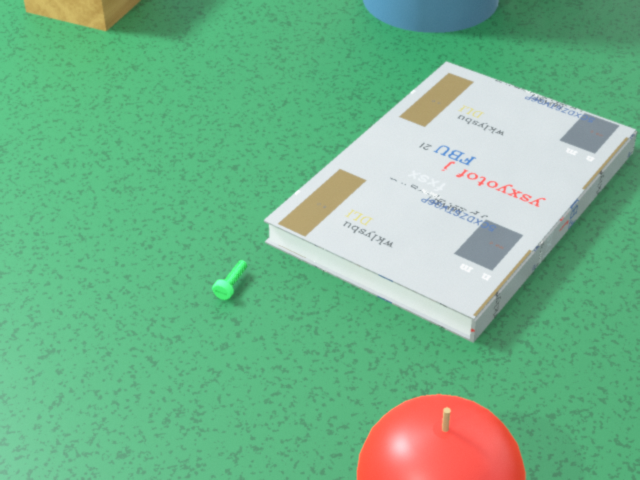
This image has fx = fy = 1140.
The surface at (554, 126) has a depth from the camera of 608 mm.
From the viewpoint of this photo, the book at (453, 197) is 564 mm away.
The depth of the surface at (363, 195) is 566 mm.
Along the camera's viewing axis, the surface at (283, 312) is 526 mm out.
Measured from the camera, the closer of the surface at (499, 149) and the surface at (449, 452) is the surface at (449, 452).
As far as I can tell, the bolt at (226, 285) is 527 mm from the camera.
The segment joining the bolt at (226, 285) and the book at (453, 197) has a length of 123 mm.
